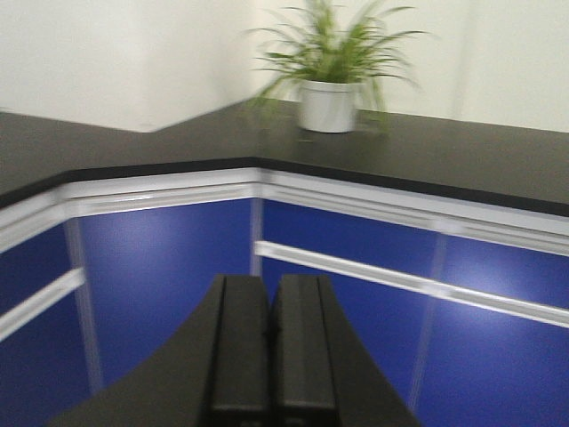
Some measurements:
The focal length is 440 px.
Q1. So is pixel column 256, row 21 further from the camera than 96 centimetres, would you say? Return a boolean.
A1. true

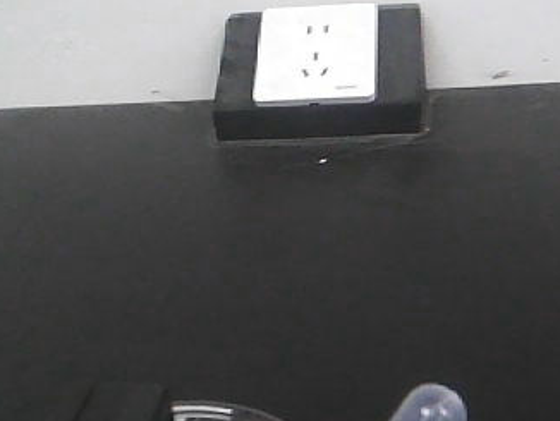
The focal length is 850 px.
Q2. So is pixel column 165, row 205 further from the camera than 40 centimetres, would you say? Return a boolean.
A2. true

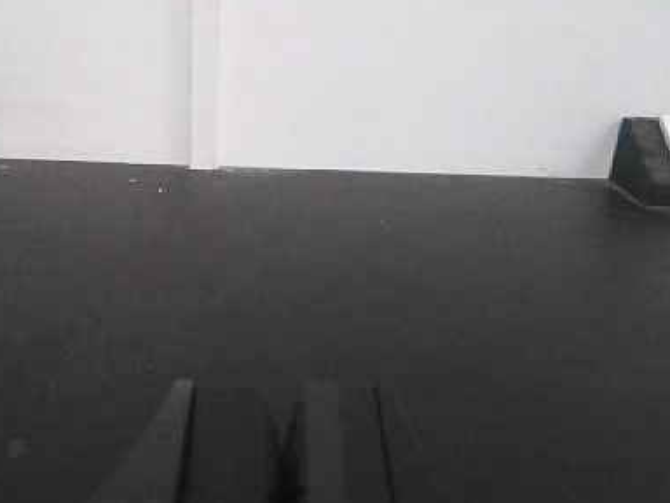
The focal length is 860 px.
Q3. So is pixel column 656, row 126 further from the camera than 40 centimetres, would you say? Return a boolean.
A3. true

